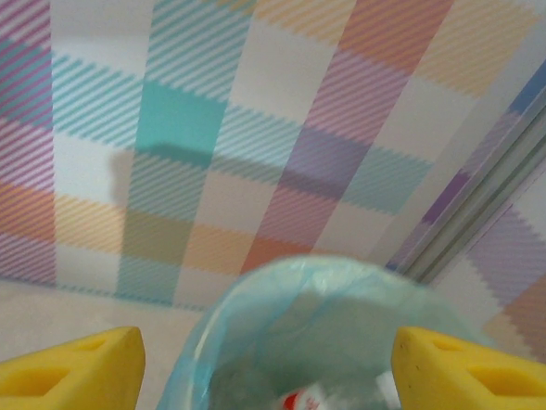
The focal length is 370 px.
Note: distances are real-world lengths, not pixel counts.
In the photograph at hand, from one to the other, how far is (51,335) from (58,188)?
198 millimetres

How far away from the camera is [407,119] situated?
41.5 cm

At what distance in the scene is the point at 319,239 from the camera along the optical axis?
525mm

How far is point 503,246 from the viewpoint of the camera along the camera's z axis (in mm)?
447

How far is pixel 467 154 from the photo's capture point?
0.45m

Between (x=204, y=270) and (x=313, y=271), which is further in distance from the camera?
(x=204, y=270)

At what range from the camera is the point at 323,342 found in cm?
34.6

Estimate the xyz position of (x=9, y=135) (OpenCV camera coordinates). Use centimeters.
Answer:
(-29.0, -7.6, 39.1)

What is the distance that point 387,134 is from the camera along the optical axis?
0.43 m

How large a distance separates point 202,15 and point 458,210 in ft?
1.29

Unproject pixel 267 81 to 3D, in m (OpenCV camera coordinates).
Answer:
(-0.006, -0.127, 0.376)

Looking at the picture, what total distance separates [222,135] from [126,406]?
353mm

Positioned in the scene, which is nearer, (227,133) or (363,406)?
(363,406)

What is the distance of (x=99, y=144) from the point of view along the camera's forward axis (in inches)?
15.96

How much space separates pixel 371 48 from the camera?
364 millimetres

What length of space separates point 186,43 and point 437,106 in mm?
275

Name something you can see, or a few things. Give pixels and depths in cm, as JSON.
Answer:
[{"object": "bin", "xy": [241, 292], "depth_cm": 25.0}, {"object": "red-printed bottle", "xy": [307, 407], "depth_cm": 32.5}]

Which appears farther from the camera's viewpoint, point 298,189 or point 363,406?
point 298,189
